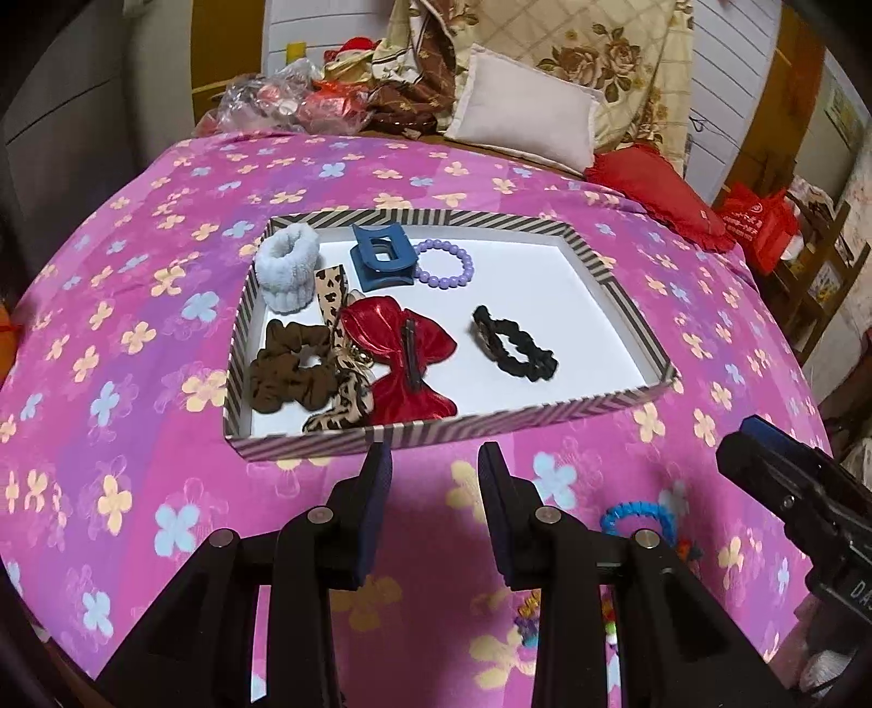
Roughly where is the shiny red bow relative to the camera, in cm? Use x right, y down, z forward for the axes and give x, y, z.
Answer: (-2.1, -1.7, 21.8)
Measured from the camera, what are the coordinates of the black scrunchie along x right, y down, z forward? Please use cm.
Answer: (8.1, -0.1, 24.6)
